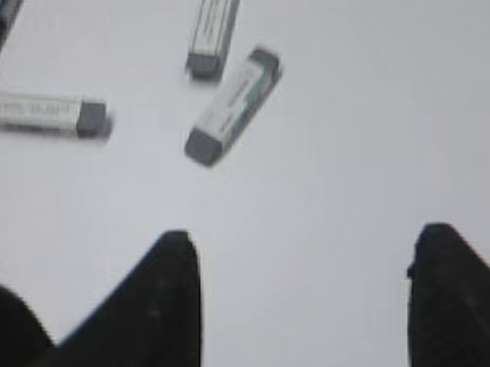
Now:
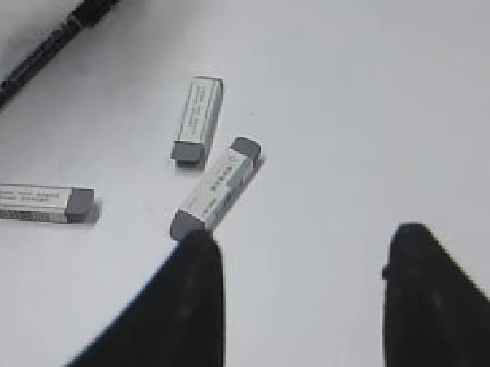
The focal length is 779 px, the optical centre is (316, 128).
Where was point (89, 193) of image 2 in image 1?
[101, 107]
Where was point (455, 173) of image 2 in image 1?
[486, 89]
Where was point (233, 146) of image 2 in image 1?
[249, 59]
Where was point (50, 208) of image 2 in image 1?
[60, 123]
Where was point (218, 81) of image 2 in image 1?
out of view
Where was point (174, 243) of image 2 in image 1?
[190, 160]
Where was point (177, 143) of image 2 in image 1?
[191, 55]
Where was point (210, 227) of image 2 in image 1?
[227, 146]
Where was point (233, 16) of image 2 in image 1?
out of view
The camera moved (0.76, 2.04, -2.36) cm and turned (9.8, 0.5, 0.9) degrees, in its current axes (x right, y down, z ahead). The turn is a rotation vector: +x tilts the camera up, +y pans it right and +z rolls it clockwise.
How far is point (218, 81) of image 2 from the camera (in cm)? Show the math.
In image 1: out of view, so can't triangulate
Depth ≈ 41.4 cm
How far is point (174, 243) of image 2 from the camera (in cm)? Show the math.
In image 1: (190, 160)
Lens distortion: small
Corrected for the turn = (190, 160) rotated by (-9.8, -0.5, -0.9) degrees = (182, 298)
Disparity in y = 298 - 243 = 55 px
Pixels from centre = 298 - 128 = 170 px
Depth = (focal length * move down - pixels from centre * move ahead) / disparity = (779 * 2.04 - 170 * (-2.36)) / 55 = (1589.16 - (-401.2)) / 55 = 1990.36 / 55 = 36.2 cm
